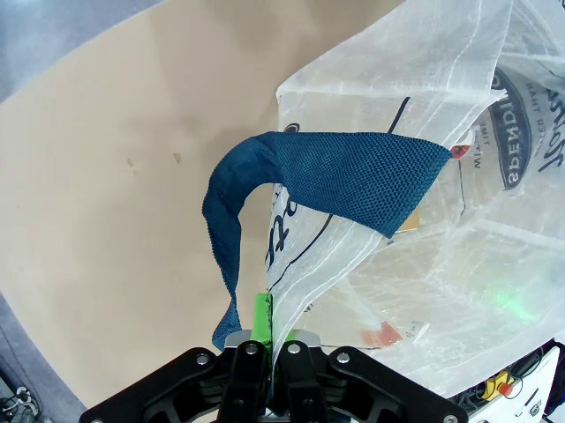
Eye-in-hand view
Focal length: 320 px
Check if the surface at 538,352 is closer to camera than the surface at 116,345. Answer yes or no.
no

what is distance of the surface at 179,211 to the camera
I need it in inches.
14.5 in

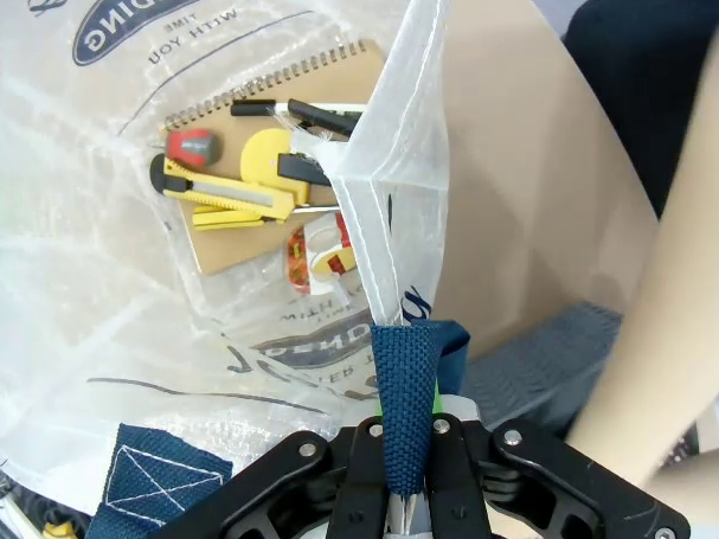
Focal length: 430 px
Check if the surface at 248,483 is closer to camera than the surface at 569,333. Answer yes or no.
yes

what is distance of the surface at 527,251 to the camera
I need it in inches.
13.8 in

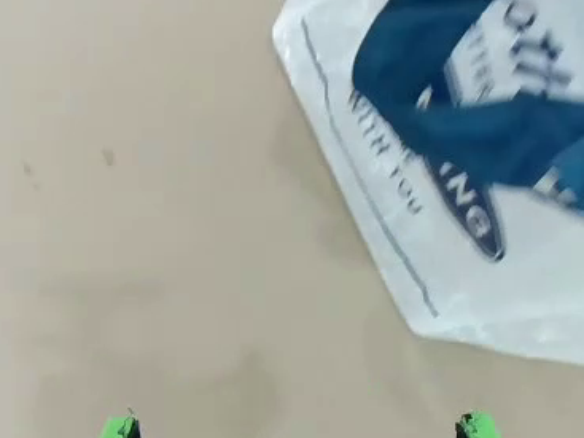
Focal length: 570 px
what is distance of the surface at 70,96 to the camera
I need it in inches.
15.0 in

